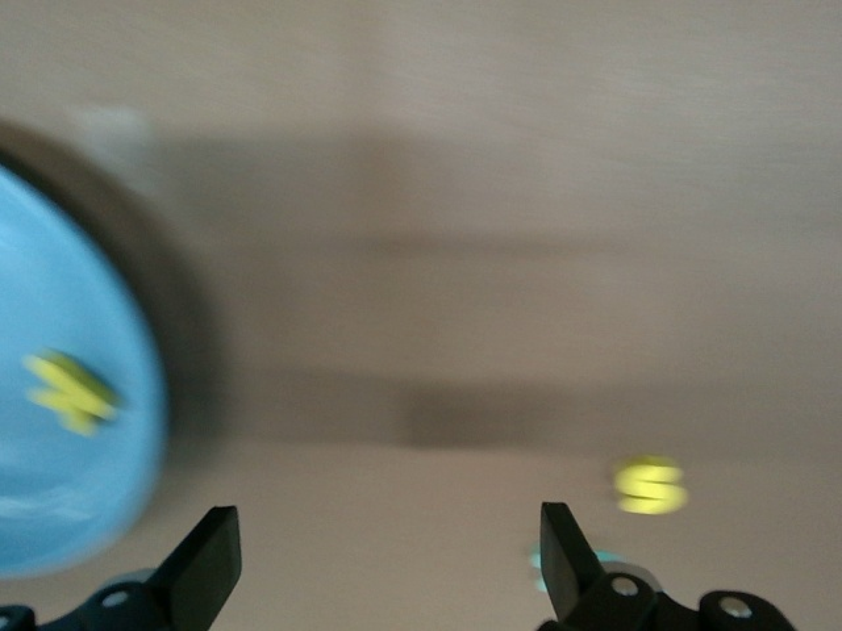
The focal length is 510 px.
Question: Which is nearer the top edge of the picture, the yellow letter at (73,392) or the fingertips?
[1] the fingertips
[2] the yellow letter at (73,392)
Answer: 2

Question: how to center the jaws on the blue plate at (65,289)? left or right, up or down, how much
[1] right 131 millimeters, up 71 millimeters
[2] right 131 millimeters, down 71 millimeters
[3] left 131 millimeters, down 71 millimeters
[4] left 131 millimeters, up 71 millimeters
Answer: 4

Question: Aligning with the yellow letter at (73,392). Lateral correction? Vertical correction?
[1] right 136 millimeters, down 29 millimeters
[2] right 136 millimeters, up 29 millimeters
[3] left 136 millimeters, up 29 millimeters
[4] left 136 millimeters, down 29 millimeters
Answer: 3

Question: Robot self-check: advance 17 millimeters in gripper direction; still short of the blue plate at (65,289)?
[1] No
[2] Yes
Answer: 2

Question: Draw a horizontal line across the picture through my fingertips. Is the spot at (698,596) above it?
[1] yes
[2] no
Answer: 2

